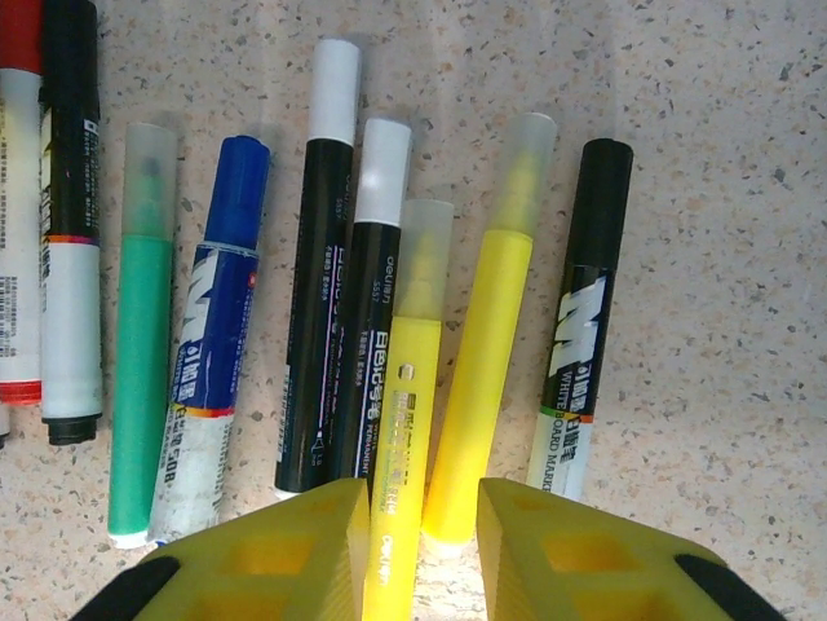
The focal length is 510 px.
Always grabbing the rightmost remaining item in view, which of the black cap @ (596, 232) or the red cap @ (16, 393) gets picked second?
the red cap
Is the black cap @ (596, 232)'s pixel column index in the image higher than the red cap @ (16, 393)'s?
yes
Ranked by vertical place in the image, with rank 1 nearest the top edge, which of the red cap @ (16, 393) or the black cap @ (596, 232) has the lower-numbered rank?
the black cap
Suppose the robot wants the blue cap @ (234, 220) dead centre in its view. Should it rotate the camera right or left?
left
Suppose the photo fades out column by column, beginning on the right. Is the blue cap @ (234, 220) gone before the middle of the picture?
no
